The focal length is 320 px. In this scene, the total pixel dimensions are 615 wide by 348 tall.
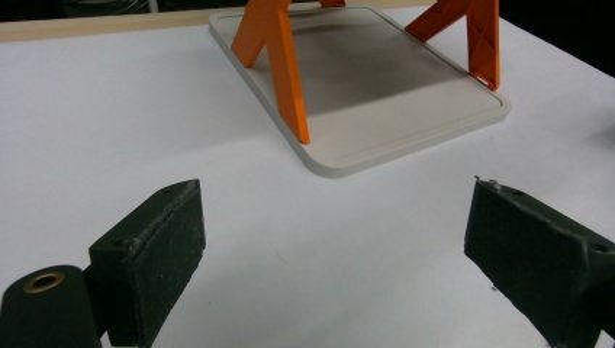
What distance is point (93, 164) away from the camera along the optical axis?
0.680ft

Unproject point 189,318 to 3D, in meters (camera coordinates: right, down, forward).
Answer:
(-0.059, 0.071, 0.155)

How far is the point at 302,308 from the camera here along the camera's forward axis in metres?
0.17

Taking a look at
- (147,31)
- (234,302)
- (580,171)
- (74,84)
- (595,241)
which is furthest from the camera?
(147,31)

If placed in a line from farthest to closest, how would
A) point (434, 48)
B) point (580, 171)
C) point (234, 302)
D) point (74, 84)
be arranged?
1. point (434, 48)
2. point (580, 171)
3. point (74, 84)
4. point (234, 302)

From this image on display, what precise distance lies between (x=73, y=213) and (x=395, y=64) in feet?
1.04

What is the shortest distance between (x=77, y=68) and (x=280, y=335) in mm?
280

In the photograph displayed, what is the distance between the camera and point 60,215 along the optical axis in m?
0.18

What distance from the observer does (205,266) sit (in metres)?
0.17

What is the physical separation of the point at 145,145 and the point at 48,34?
0.24 metres

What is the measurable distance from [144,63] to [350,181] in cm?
22.2

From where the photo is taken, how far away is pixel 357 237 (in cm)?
20.1

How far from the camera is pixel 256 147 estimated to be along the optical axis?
0.24 metres

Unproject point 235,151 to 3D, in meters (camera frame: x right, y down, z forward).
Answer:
(-0.053, -0.017, 0.234)

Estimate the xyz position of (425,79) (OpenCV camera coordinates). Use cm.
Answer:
(12.6, -10.1, 33.4)

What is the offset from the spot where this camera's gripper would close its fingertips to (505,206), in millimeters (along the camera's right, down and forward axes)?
(35, 0, -43)

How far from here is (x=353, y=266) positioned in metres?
0.19

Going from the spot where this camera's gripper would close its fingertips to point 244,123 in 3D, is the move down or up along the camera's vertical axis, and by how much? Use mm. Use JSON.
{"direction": "up", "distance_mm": 48}

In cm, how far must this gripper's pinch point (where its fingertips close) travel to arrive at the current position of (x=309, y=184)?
11.1

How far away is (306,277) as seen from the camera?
17.8cm

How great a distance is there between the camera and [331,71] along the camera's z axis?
0.32 m

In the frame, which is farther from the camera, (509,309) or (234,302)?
(509,309)

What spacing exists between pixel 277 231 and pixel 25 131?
0.19 metres

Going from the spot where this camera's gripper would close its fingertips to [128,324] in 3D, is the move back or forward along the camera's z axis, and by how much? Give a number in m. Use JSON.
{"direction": "back", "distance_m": 0.053}

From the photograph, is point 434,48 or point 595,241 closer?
point 595,241

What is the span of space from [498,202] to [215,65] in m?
0.29

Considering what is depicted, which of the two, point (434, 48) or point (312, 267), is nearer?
point (312, 267)
